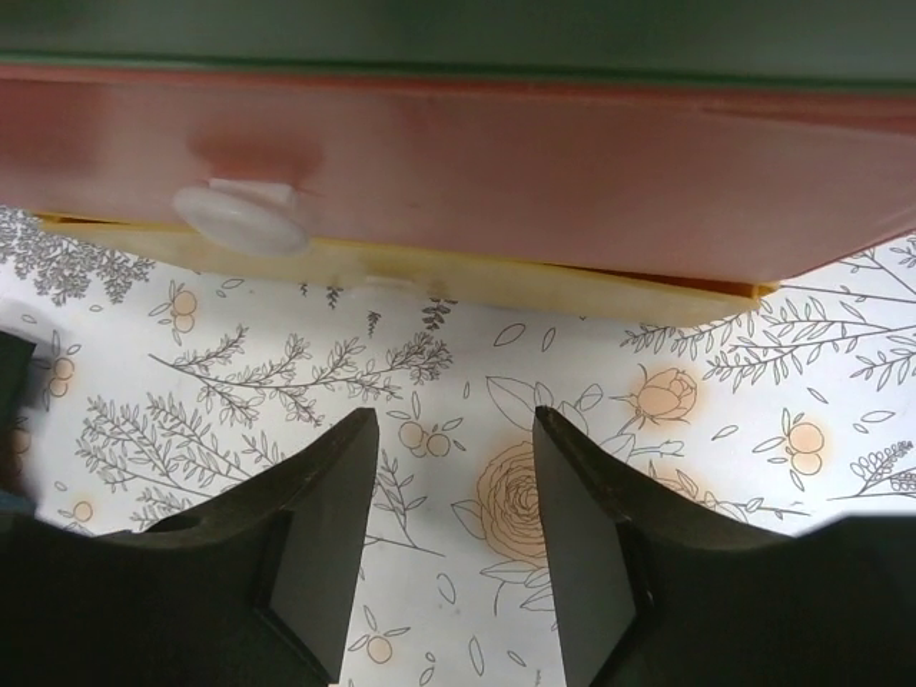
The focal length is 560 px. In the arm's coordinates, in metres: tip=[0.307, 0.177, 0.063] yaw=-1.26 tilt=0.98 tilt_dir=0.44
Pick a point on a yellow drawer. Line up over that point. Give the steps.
Yellow drawer: pixel (544, 279)
Spot straight below the gripper: (482, 418)
Gap right in the image ≈ 0.025 m
Gap up in the image ≈ 0.034 m
Image right, in the arm's axes = (cos(yaw), sin(yaw)) = (cos(-1.26), sin(-1.26)) = (0.306, -0.952)
Image up, in the arm's axes = (-sin(yaw), cos(yaw)) = (0.952, 0.306)
Move = gap right × image right + gap up × image up = 0.025 × (0.306, -0.952) + 0.034 × (0.952, 0.306) = (0.040, -0.013) m
Goal = tip + move = (0.307, 0.177) + (0.040, -0.013) = (0.347, 0.164) m
Length of the move = √(0.040² + (-0.013)²) = 0.042 m
Lined up to begin with (within 0.02 m)? 0.042 ≥ 0.02, so no
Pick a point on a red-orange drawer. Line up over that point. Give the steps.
Red-orange drawer: pixel (473, 158)
Spot straight below the gripper: (482, 418)
Gap right in the image ≈ 0.018 m
Gap up in the image ≈ 0.037 m
Image right, in the arm's axes = (cos(yaw), sin(yaw)) = (cos(-1.26), sin(-1.26)) = (0.306, -0.952)
Image up, in the arm's axes = (-sin(yaw), cos(yaw)) = (0.952, 0.306)
Move = gap right × image right + gap up × image up = 0.018 × (0.306, -0.952) + 0.037 × (0.952, 0.306) = (0.041, -0.006) m
Goal = tip + move = (0.307, 0.177) + (0.041, -0.006) = (0.348, 0.171) m
Length of the move = √(0.041² + (-0.006)²) = 0.041 m
Lined up to begin with (within 0.02 m)? 0.041 ≥ 0.02, so no
